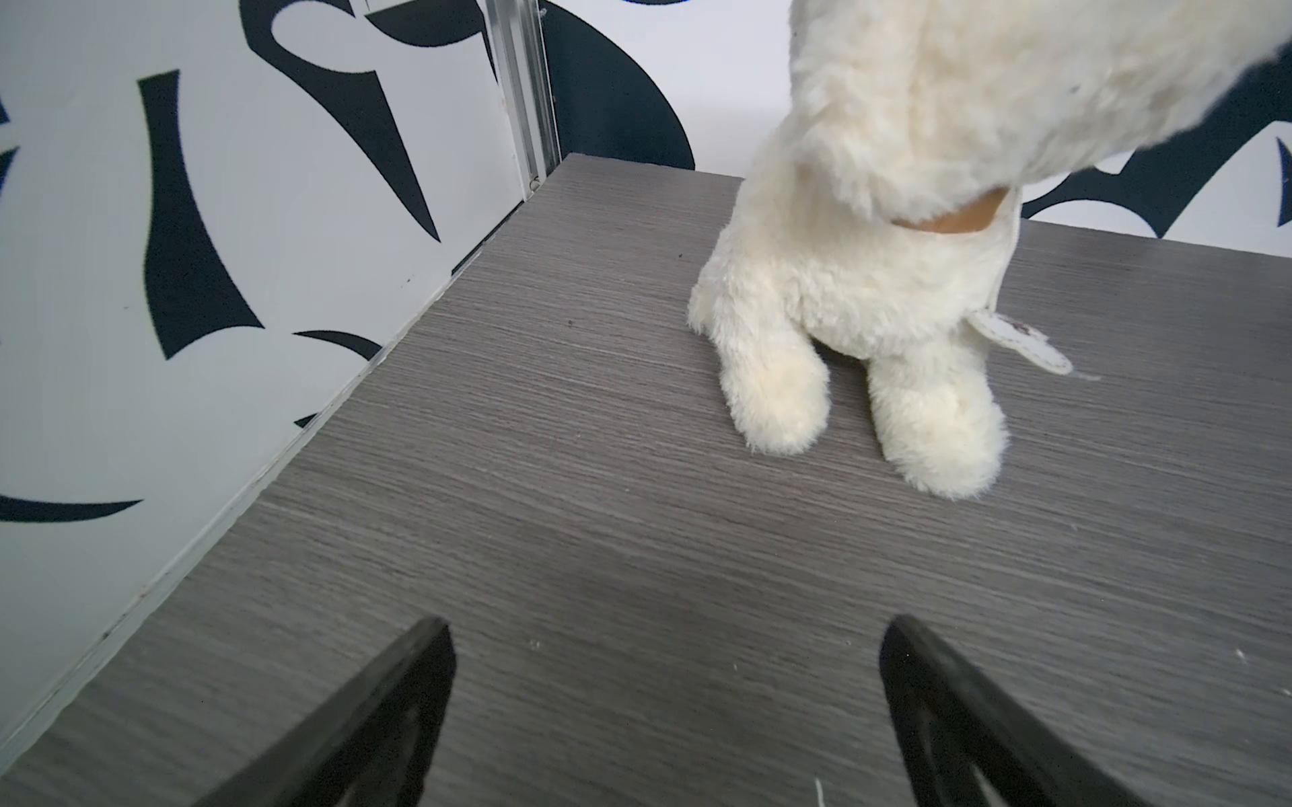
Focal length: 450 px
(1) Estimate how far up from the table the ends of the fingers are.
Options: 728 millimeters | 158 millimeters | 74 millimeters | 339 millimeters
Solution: 74 millimeters
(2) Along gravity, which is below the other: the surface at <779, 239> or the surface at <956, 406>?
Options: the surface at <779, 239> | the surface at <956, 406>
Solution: the surface at <956, 406>
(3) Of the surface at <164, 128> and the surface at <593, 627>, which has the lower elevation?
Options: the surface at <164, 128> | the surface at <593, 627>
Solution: the surface at <593, 627>
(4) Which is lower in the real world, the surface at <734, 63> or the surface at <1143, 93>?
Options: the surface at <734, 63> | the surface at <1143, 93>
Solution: the surface at <734, 63>
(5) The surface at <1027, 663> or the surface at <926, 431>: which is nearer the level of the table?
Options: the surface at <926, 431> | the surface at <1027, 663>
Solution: the surface at <1027, 663>
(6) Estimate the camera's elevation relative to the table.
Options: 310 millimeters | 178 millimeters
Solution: 178 millimeters
